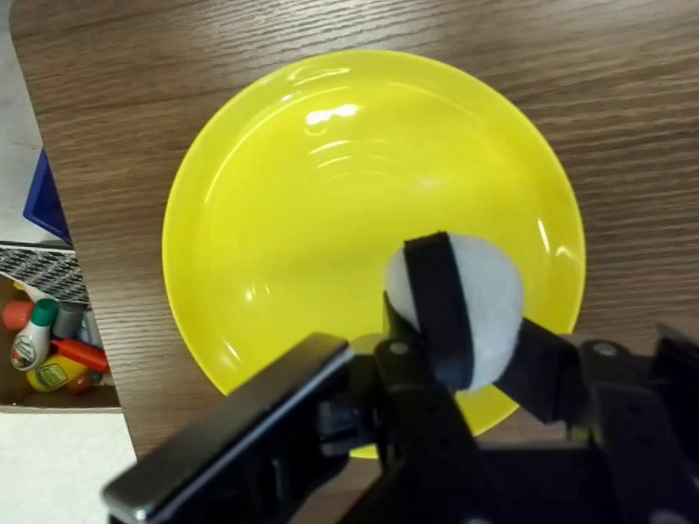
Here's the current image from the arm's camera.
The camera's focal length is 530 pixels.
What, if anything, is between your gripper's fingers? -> A rounded white object with a black band across it is at my gripper's fingers.
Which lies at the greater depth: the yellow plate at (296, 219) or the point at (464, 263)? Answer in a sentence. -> Of the two, the yellow plate at (296, 219) and the point at (464, 263), the farther is the yellow plate at (296, 219).
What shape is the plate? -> Round
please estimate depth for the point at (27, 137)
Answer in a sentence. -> In camera coordinates, the point at (27, 137) has a depth of 103.2 cm.
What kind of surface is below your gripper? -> It is a brown tabletop with a wood-grain look.
